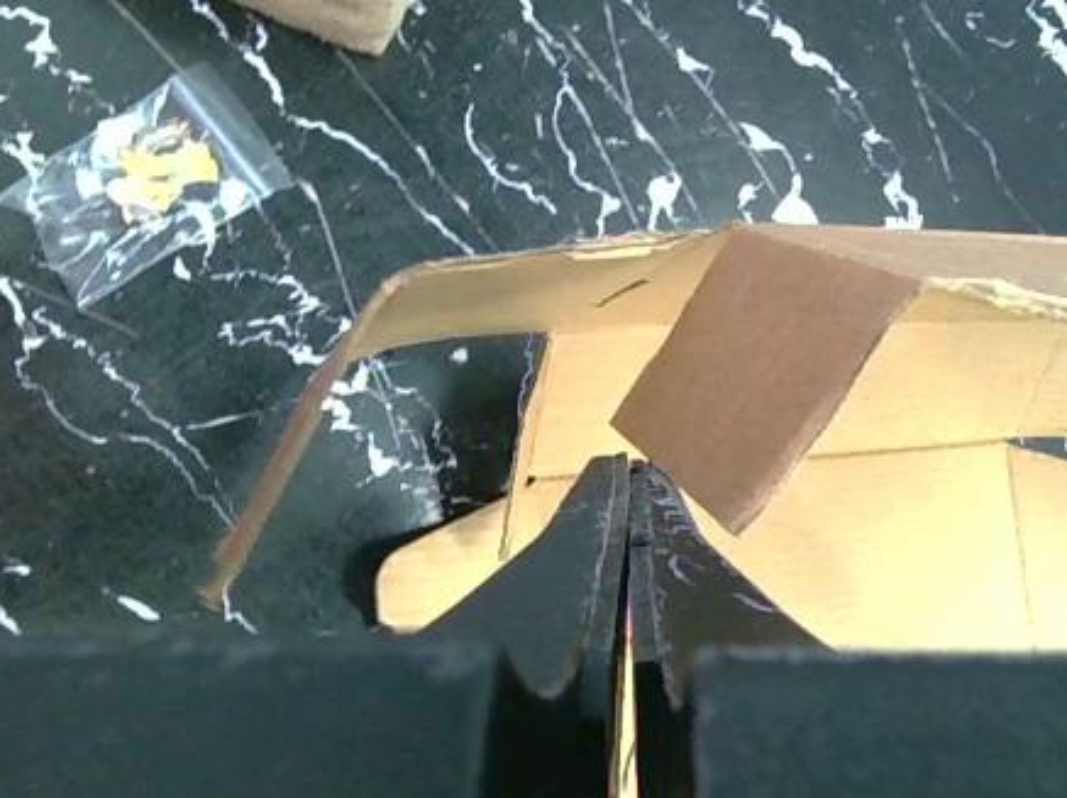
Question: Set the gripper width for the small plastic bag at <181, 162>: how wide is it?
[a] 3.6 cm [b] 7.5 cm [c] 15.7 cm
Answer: a

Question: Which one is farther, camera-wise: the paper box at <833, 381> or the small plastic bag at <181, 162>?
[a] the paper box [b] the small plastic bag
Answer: b

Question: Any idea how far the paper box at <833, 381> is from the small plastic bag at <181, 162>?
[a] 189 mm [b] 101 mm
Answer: a

